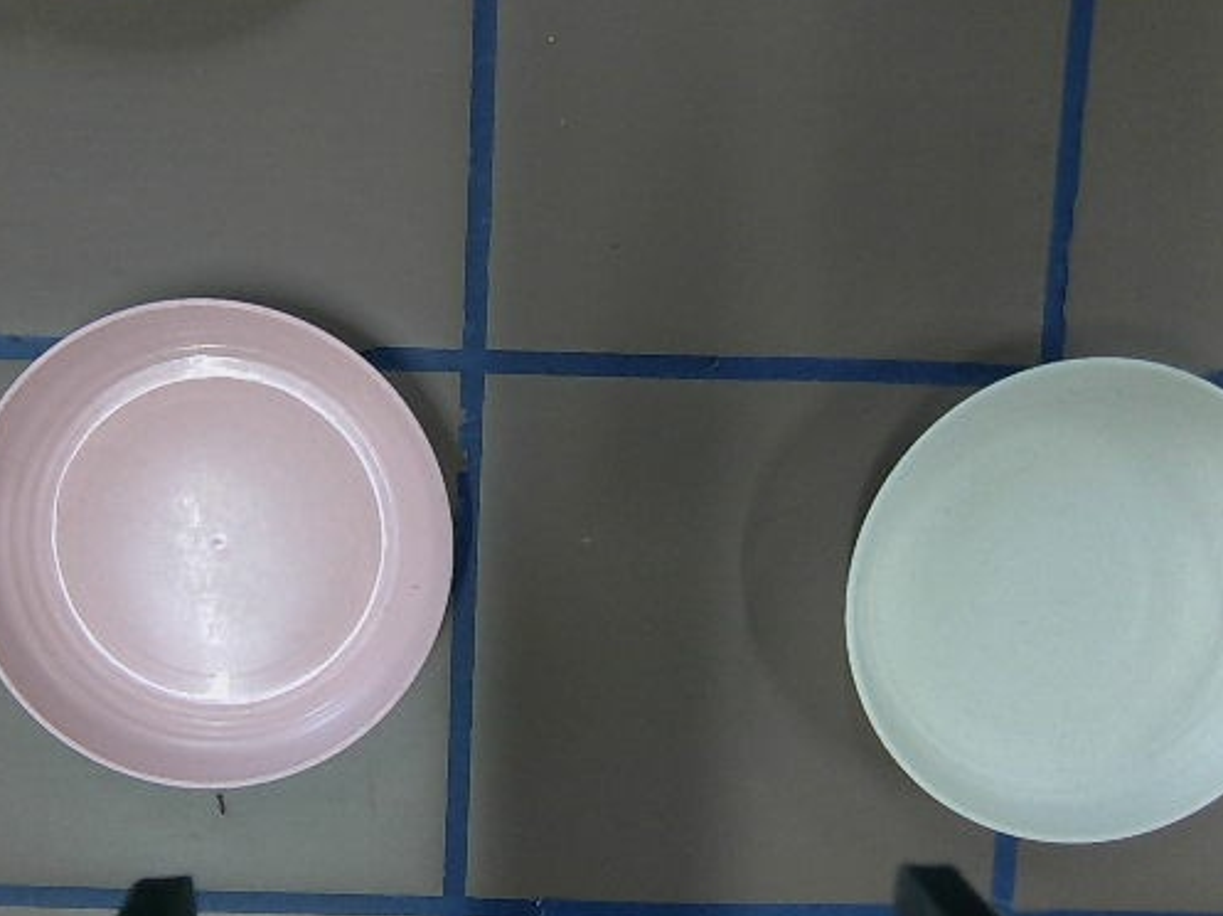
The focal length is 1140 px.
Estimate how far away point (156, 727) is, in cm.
49.6
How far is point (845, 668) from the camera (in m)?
0.496
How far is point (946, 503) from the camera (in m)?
0.481
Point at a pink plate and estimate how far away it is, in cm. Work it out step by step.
Pixel: (205, 533)
Opposite edges: (205, 301), (205, 786)
Apparent span = 786 − 301 = 485 px
Actual span ≈ 20.7 cm
Distance = focal length × actual span ÷ apparent span = 1140 × 20.7 ÷ 485 = 48.7 cm
